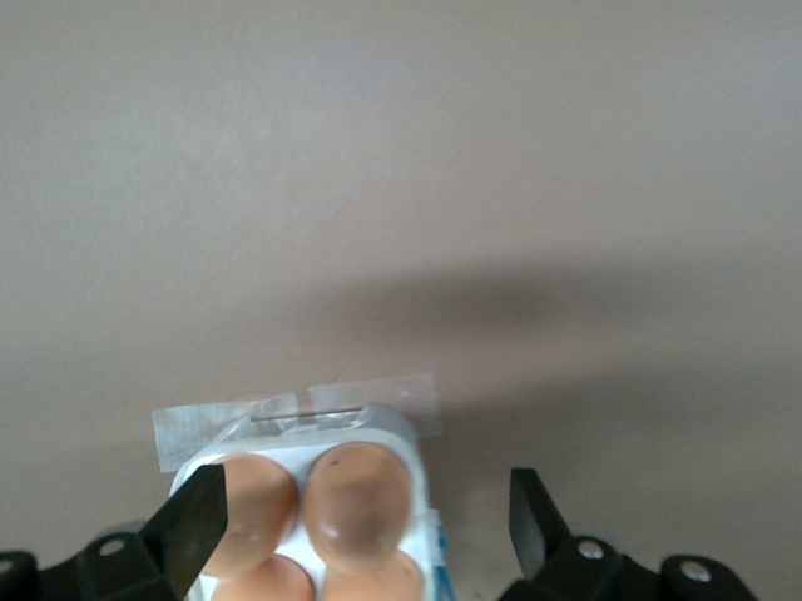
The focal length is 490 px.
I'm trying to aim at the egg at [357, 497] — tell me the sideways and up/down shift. Left by 0.6 centimeters / down by 1.1 centimeters
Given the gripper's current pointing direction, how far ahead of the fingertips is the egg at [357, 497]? 0.8 centimeters
